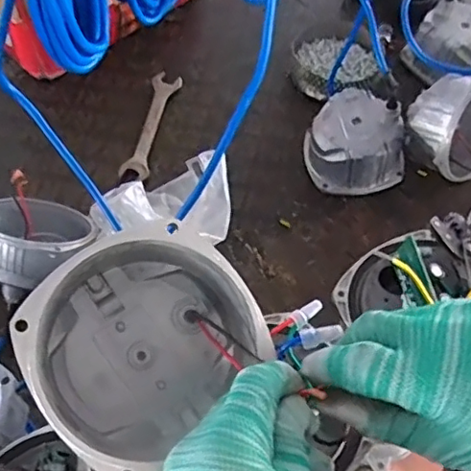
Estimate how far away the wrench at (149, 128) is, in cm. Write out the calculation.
Edge pixels: (163, 71), (123, 183)
Actual size across the line of sight ≈ 17.7 cm
Apparent size = √((163 − 123)² + (183 − 71)²) = 119 px
Focal length ≈ 560 px
Depth = focal length × actual size ÷ apparent size = 560 × 17.7 ÷ 119 = 83.3 cm
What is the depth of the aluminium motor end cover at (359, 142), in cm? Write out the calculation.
Edge pixels: (353, 87), (353, 196)
Actual size across the line of sight ≈ 14.9 cm
Apparent size = 196 − 87 = 109 px
Depth = focal length × actual size ÷ apparent size = 560 × 14.9 ÷ 109 = 76.6 cm
